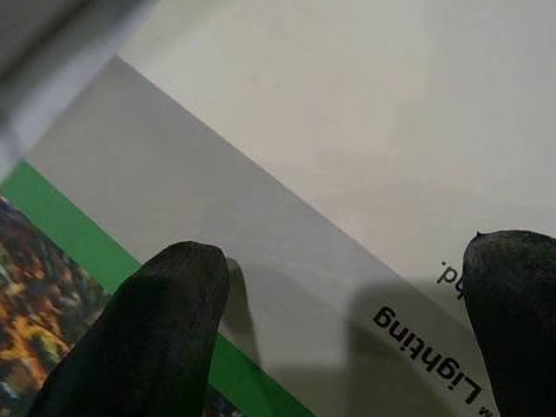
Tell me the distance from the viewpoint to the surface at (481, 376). roughly 4.1 inches
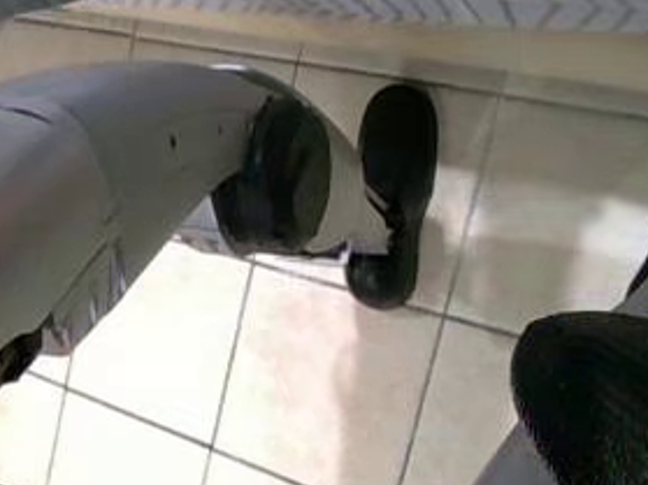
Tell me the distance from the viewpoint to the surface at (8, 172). roughly 11.0 inches
